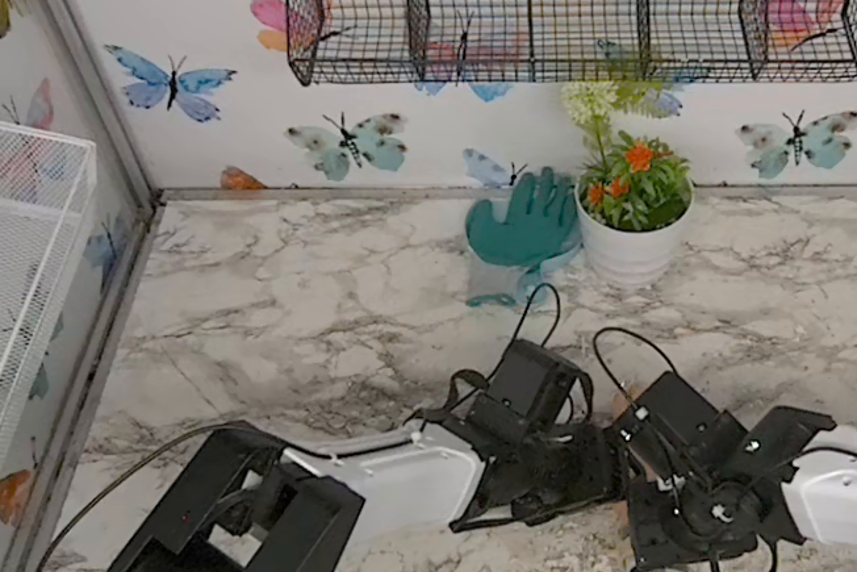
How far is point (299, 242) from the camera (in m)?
1.19
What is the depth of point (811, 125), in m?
1.21
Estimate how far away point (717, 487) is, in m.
0.66
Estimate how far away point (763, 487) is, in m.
0.62
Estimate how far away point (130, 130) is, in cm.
119.2
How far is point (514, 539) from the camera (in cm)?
94.3
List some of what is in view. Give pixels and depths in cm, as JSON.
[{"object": "white flower pot", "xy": [621, 255], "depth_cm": 109.0}, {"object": "green artificial plant", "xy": [632, 182], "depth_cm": 100.1}]
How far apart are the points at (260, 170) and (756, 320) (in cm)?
65.1
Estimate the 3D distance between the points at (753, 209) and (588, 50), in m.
0.29
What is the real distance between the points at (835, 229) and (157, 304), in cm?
80.3
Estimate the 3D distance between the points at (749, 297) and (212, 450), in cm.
72.8
